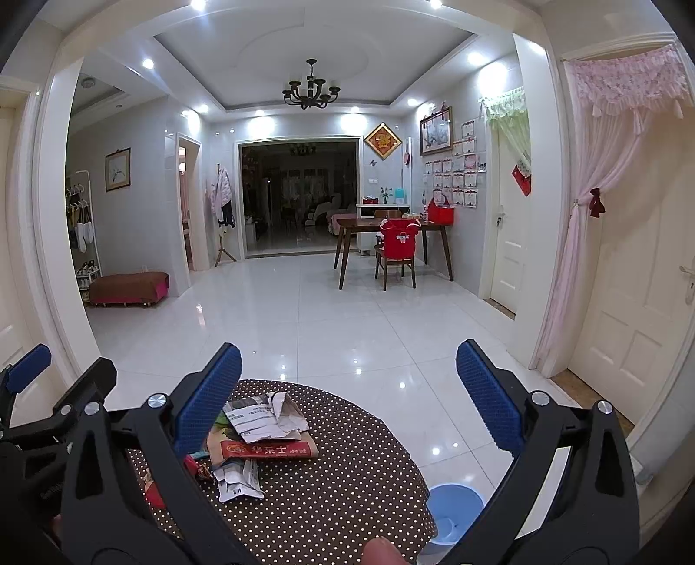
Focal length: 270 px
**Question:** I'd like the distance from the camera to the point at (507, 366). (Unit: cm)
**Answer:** 155.0 cm

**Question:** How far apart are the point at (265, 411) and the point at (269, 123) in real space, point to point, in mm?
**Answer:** 4687 mm

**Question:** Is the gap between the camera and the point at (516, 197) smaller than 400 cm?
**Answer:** yes

